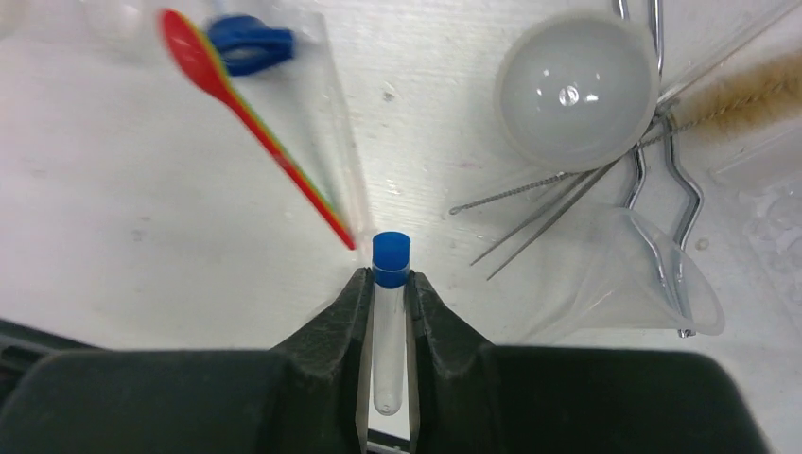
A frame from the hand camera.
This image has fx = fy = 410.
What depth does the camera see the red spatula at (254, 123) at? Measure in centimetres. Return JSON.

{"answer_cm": 19.4}

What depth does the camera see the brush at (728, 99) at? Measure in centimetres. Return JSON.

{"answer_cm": 16.8}

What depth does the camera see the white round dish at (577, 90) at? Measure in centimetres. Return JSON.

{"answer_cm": 17.7}

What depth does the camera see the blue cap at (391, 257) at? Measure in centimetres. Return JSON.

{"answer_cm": 13.4}

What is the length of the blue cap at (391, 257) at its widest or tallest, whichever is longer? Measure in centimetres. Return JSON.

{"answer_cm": 1.8}

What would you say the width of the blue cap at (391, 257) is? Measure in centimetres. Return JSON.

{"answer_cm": 1.2}

